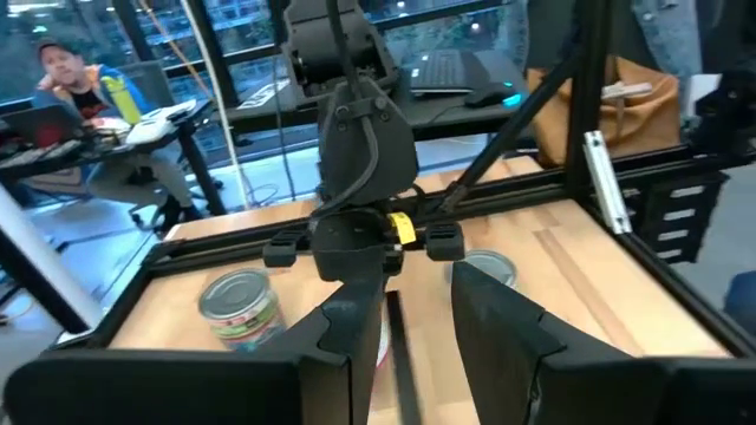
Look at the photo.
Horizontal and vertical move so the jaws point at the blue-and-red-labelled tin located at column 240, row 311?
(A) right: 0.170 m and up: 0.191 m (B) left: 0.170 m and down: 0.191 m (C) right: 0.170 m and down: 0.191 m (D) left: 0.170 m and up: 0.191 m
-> (B)
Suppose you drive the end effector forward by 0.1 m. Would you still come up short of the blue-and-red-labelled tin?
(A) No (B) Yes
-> (B)
